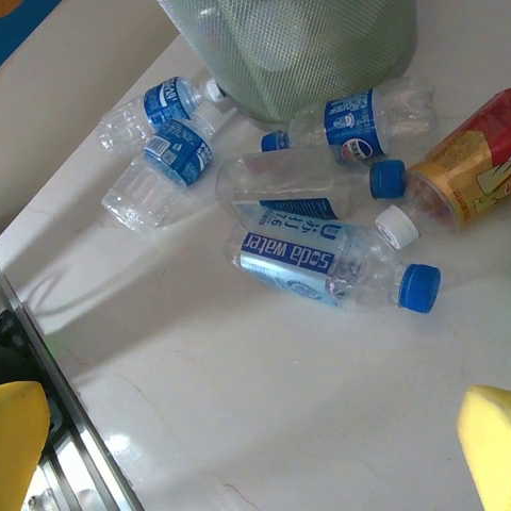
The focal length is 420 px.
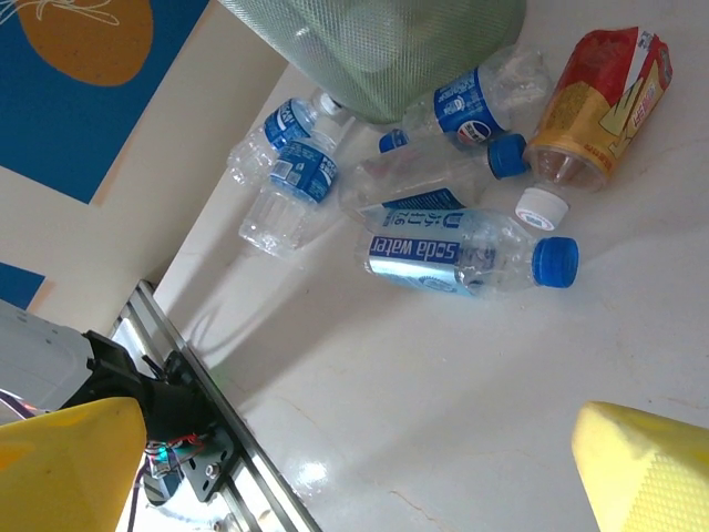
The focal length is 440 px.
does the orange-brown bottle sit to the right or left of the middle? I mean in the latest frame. Right.
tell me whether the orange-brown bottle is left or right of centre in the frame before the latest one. Right.
